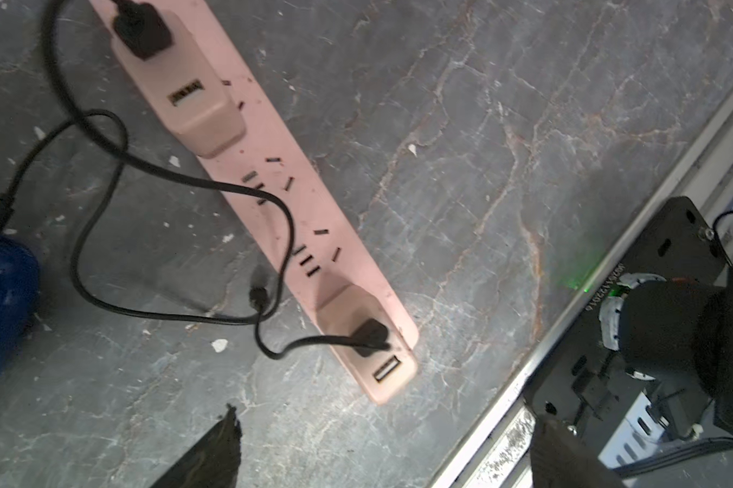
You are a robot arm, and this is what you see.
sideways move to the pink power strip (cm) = 5.9 left
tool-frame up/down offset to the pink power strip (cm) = 3.8 up
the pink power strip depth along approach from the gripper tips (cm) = 11.5
